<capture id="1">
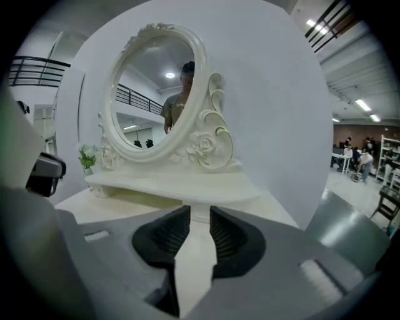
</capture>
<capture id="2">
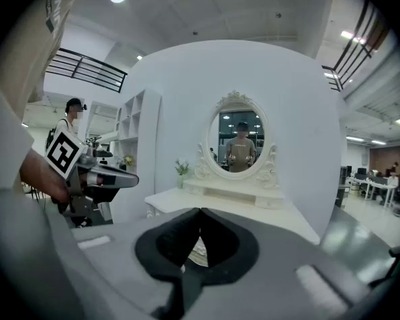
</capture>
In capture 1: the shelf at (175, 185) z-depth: 25.0 centimetres
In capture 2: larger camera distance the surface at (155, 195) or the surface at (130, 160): The surface at (130, 160)
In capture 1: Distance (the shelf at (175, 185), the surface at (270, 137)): 35.5 centimetres
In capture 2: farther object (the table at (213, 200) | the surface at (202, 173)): The surface at (202, 173)
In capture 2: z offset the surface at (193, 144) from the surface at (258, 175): 30.6 centimetres
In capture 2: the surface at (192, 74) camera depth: 99.8 centimetres
